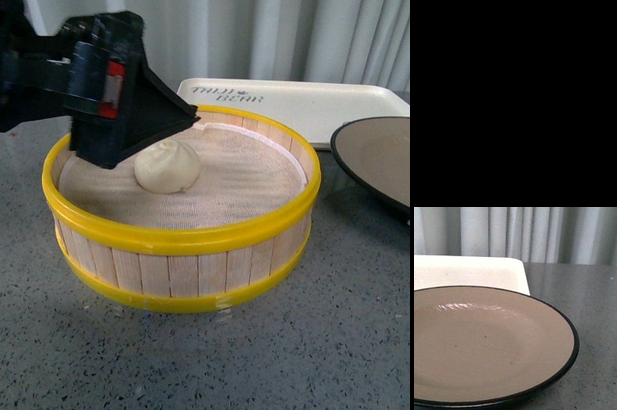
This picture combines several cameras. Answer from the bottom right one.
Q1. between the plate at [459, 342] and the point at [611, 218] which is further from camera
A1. The point at [611, 218]

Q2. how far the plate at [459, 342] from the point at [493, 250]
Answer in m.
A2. 0.395 m

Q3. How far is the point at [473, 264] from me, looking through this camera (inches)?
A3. 25.7 in

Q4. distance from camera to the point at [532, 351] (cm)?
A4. 30.9 cm

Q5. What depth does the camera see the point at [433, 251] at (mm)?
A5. 688 mm

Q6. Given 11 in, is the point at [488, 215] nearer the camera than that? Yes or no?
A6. No

